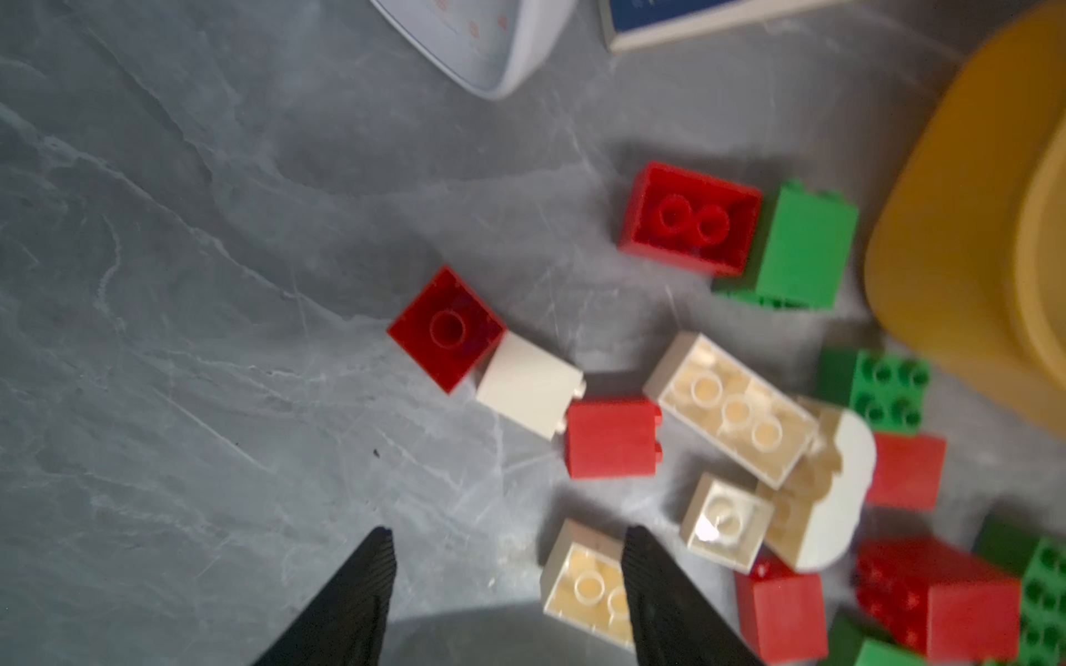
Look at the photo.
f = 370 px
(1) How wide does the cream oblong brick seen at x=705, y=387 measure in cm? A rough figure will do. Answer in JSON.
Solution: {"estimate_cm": 3}
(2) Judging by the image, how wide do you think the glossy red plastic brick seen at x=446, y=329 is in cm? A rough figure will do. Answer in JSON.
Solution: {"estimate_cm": 3}
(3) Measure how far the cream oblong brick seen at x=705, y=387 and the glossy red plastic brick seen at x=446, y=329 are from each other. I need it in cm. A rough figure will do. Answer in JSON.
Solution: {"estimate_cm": 11}
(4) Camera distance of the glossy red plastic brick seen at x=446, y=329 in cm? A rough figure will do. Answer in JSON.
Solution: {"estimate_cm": 14}
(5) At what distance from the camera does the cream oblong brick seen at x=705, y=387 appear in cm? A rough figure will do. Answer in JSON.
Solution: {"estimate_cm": 16}
